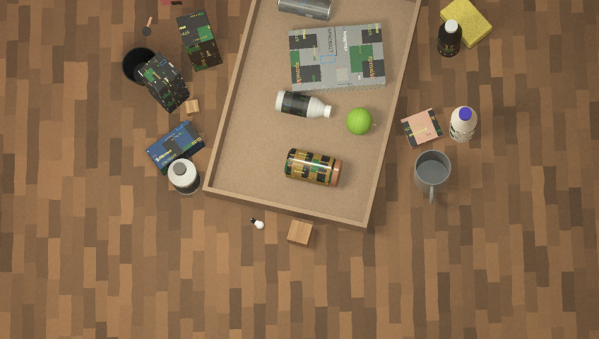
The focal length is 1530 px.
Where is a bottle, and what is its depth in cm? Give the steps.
Pixel: (449, 38)
Endpoints: (437, 36), (461, 39)
Apparent size = √((461 − 437)² + (39 − 36)²) = 24 px
Real size ≈ 5.5 cm
Depth = focal length × real size / apparent size = 1530 × 5.5 / 24 = 350.6 cm
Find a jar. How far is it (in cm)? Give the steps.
Pixel: (313, 167)
Endpoints: (286, 161), (340, 174)
Apparent size = √((340 − 286)² + (174 − 161)²) = 56 px
Real size ≈ 13.1 cm
Depth = focal length × real size / apparent size = 1530 × 13.1 / 56 = 357.9 cm
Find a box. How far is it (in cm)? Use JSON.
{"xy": [164, 82], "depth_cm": 354.5}
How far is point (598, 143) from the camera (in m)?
3.668
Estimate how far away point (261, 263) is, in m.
3.648
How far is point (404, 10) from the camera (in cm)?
376.3
